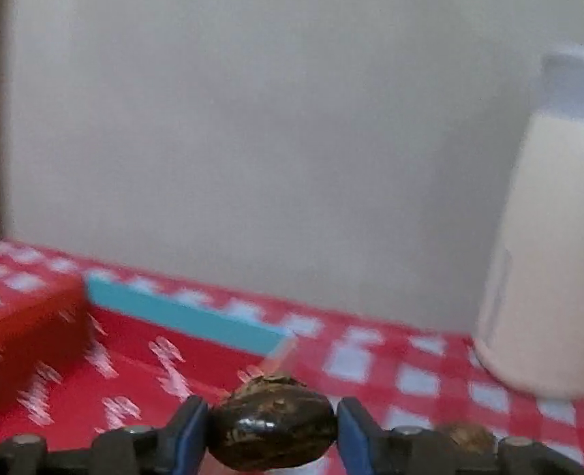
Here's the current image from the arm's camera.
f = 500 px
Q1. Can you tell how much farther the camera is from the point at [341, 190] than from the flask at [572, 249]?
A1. About 0.187 m.

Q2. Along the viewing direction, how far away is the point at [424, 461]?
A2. About 0.080 m.

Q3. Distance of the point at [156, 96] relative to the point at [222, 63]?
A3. About 0.088 m.

